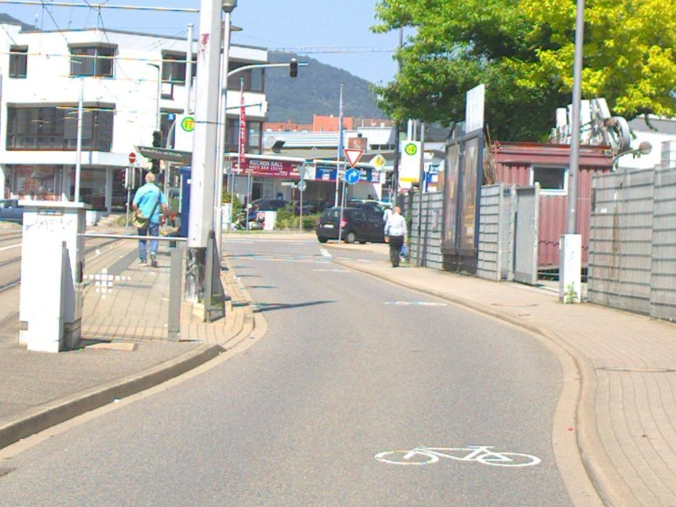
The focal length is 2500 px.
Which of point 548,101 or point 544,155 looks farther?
point 548,101

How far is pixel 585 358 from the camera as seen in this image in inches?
993

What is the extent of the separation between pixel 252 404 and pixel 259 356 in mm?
5291

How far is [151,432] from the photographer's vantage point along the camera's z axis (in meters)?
16.7

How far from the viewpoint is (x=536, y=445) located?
624 inches

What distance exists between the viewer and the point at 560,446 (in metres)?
15.9

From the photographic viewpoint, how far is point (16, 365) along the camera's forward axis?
2034 cm

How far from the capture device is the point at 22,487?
1315 cm

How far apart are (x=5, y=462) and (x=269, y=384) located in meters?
6.84

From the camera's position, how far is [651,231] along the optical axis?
36819 millimetres

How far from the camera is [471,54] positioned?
7223 cm

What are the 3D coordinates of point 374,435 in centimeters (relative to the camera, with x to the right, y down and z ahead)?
(24, 119, 1639)

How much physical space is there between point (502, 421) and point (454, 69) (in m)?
53.9

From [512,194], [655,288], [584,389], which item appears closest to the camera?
[584,389]

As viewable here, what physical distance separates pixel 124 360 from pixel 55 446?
21.1 ft

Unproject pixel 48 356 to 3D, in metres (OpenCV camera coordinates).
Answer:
(-2.50, 0.88, 21.50)

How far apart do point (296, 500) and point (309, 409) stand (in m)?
5.81

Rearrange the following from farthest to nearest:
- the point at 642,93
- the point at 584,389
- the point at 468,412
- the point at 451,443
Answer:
the point at 642,93, the point at 584,389, the point at 468,412, the point at 451,443

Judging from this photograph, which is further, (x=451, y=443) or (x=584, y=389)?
(x=584, y=389)

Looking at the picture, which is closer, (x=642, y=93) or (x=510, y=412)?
(x=510, y=412)

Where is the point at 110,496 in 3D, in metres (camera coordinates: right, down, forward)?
(-1.17, 1.25, 12.87)

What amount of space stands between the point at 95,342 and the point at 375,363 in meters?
2.74

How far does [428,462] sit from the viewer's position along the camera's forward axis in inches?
584
